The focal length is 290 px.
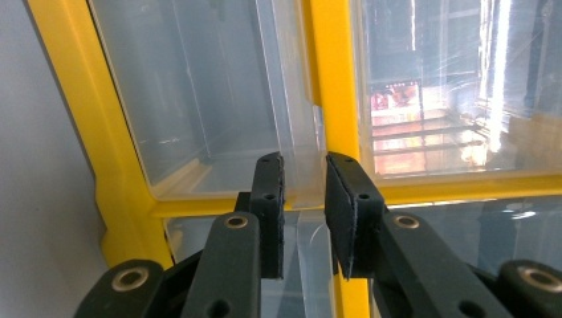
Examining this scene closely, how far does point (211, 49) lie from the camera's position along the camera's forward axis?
0.333 feet

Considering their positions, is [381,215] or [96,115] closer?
[381,215]

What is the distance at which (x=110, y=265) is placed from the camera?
127 mm

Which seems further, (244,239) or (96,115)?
(96,115)

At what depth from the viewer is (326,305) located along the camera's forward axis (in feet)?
0.36

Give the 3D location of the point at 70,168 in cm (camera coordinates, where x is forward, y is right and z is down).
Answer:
(12.1, -8.8, 0.4)

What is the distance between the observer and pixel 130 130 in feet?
0.34

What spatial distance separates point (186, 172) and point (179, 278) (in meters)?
0.06

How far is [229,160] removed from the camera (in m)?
0.12

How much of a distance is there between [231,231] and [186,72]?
0.07 meters

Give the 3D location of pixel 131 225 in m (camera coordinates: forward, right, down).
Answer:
(0.119, -0.062, 0.028)

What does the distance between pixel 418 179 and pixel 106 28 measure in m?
0.12

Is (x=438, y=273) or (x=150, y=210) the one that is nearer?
(x=438, y=273)

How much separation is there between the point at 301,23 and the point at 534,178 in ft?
0.29

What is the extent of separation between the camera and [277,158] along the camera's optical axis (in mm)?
91

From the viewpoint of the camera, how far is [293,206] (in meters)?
0.10

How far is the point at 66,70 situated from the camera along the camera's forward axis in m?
0.11
